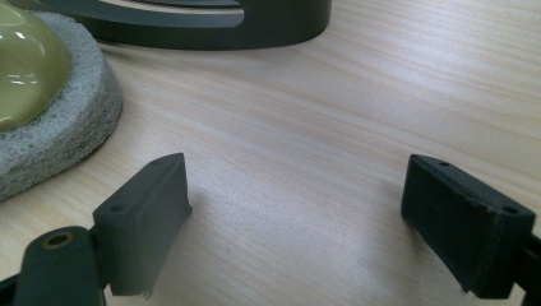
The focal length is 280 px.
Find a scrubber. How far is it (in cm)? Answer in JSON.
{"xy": [44, 145], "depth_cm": 9.6}
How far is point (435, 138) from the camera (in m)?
0.12
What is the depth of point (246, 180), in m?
0.11
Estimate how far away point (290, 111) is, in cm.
12.4
